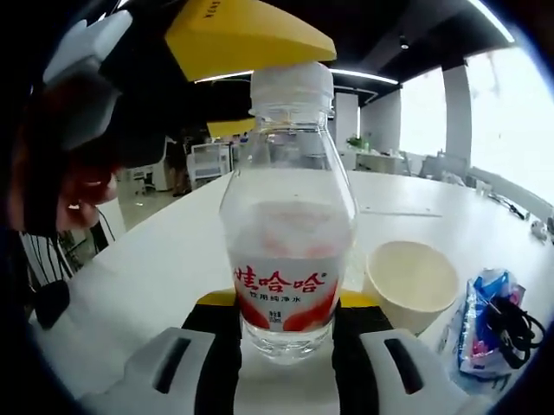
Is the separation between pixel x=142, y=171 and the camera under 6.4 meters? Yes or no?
yes

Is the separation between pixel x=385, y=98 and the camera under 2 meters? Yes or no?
no

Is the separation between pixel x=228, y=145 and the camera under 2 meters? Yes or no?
no

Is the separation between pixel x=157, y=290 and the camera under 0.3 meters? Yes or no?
yes

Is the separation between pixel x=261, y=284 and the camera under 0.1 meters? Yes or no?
yes

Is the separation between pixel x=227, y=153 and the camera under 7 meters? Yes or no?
yes

